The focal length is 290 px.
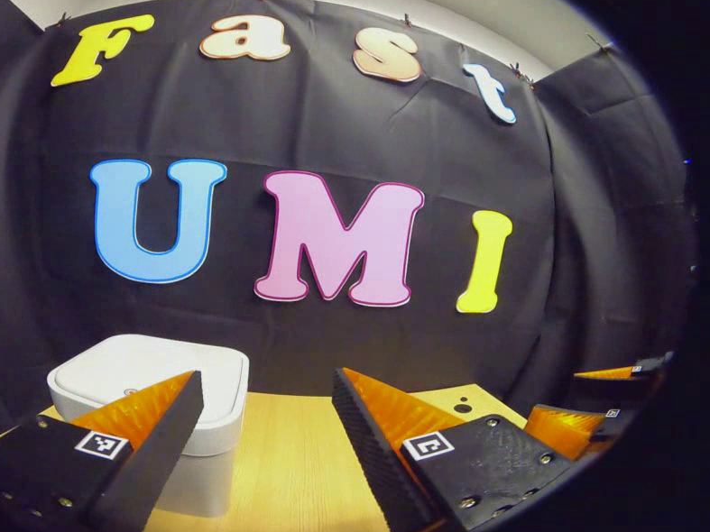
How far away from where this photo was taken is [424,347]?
738 millimetres

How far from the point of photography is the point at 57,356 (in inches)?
18.78

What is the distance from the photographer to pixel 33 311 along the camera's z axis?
0.414 meters

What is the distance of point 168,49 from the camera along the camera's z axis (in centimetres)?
42.0

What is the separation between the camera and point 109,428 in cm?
6.1

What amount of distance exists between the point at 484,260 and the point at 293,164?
1.810ft

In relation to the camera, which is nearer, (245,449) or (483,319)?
(245,449)

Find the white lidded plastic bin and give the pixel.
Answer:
[146, 377]

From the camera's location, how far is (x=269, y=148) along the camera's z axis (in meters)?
0.554

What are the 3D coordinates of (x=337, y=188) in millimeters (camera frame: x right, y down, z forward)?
(-31, -190, 603)

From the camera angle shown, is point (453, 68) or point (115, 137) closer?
point (115, 137)

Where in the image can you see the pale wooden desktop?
(285, 480)

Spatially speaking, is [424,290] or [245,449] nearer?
[245,449]

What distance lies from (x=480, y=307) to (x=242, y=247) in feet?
2.124

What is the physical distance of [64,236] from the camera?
1.426 feet

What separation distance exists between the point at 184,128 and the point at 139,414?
2.143 ft

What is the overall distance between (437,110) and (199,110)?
58.2 centimetres

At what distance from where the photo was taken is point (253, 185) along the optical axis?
1.843ft

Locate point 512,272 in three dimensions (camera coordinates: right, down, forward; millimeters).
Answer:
(471, 27, 756)
